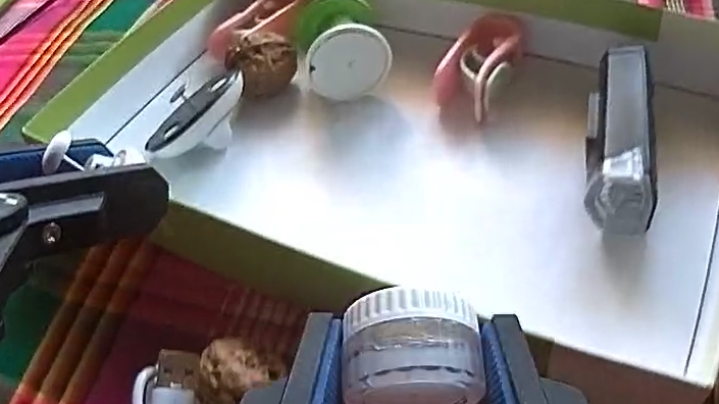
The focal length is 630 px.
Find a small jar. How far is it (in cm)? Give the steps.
Pixel: (412, 358)
Edge pixels: (343, 355), (480, 355)
Size in pixels = 480 - 343 = 137 px
Actual size ≈ 2.5 cm
Distance from the camera = focal length · actual size / size in pixels = 630 · 2.5 / 137 = 11.5 cm
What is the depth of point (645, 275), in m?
0.177
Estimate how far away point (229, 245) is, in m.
0.175
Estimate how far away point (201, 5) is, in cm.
28.1
